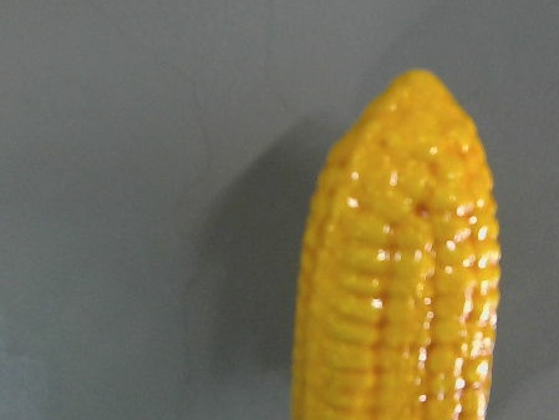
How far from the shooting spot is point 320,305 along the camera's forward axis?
0.124m

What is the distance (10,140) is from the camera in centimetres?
15.8

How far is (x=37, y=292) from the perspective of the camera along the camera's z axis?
0.169 meters

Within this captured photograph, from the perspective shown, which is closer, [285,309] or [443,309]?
[443,309]

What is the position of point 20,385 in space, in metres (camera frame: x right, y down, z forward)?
(-0.076, 0.052, 0.178)

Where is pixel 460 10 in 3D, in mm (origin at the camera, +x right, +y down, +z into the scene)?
(46, -50, 140)

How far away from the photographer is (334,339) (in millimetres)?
122

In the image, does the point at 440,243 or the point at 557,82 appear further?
the point at 557,82

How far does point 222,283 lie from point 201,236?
1.5 cm

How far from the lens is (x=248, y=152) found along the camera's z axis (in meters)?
0.154

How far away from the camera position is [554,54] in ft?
0.466

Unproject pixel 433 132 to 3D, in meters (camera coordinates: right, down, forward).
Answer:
(0.034, -0.017, 0.123)

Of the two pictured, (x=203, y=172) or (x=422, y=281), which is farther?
(x=203, y=172)

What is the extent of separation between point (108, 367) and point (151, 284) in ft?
0.096

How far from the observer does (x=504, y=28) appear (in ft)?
0.462

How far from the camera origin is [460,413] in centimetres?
12.1

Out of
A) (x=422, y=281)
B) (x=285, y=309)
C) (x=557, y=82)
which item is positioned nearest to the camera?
(x=422, y=281)

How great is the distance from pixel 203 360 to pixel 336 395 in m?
0.061

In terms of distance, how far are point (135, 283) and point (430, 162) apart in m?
0.091

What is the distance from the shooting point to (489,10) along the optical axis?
0.140 metres

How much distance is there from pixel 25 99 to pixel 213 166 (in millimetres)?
52

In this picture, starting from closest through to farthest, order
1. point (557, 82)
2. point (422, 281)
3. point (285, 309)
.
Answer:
point (422, 281) → point (557, 82) → point (285, 309)

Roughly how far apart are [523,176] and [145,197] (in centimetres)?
10.3
